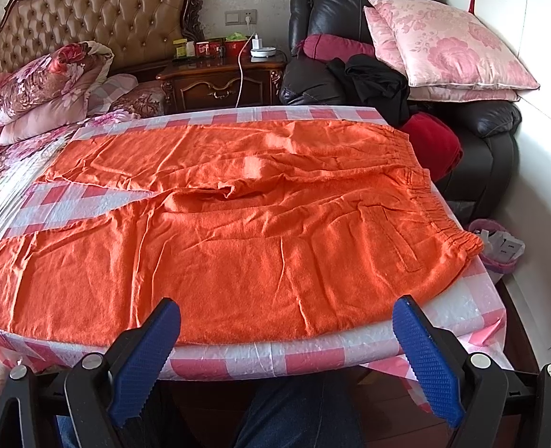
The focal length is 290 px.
### Answer this for the image: point column 337, row 389 closer to the camera than point column 310, row 45? Yes or no?
yes

### How far is point column 247, row 369 from point column 310, row 45? Reply in plain English.
Straight line: 116.9 cm.

### how far away is point column 247, row 369 from the camera in this shot
Reply in plain English.
I'd say 25.7 cm.

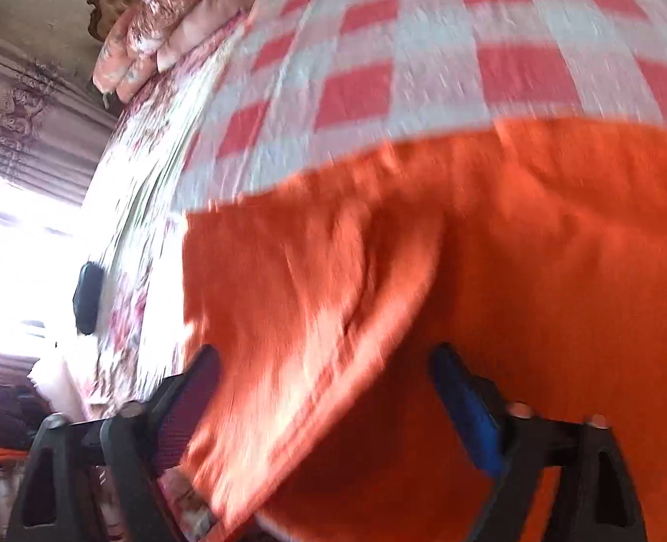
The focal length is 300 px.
### Answer this for the image: point column 266, row 76 closer to the camera than point column 91, row 275? Yes or no?
yes

### How far is point column 159, row 441 from point column 413, row 16? Reply in plain English.
Straight line: 29.2 cm.

### how far away is point column 413, row 16 from the camera in this shot
Reply in plain English.
I'd say 17.1 cm.

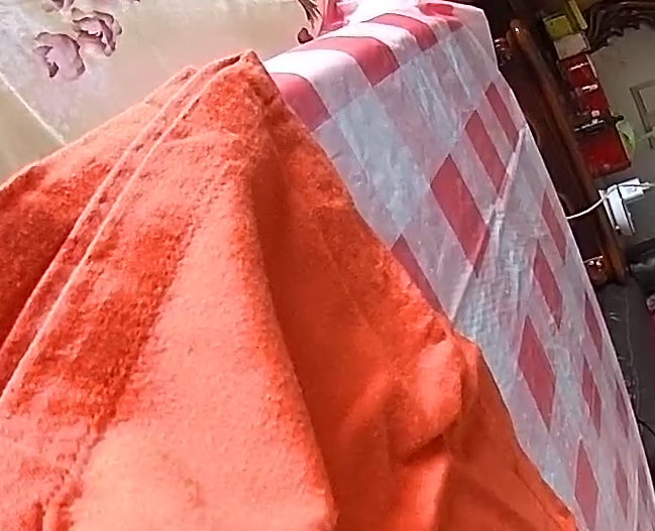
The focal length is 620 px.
### Answer this for the image: point column 125, row 271 closer to the camera than point column 490, row 296? Yes or no?
yes

### How far is point column 125, row 271 from point column 18, row 269? Reply in plain English.
Straight line: 2.4 cm.

### how far away is point column 18, row 269 from the camera in this shot
Reply in plain English.
I'd say 11.7 cm.

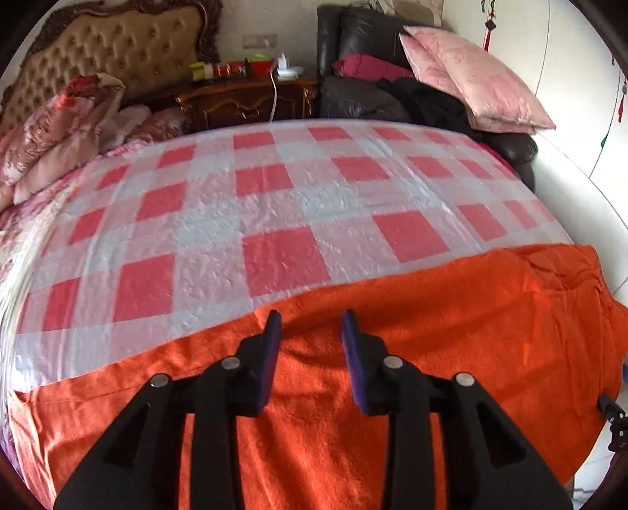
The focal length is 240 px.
### Answer this for the image: point column 357, row 104 closer to the camera than point column 251, row 426? Yes or no?
no

### How far is point column 251, row 426 from point column 397, row 258? Reply in plain English.
Straight line: 16.5 cm.

### how far away is point column 137, row 252 from the camera in this shot
Reply in plain English.
I'd say 18.2 cm.

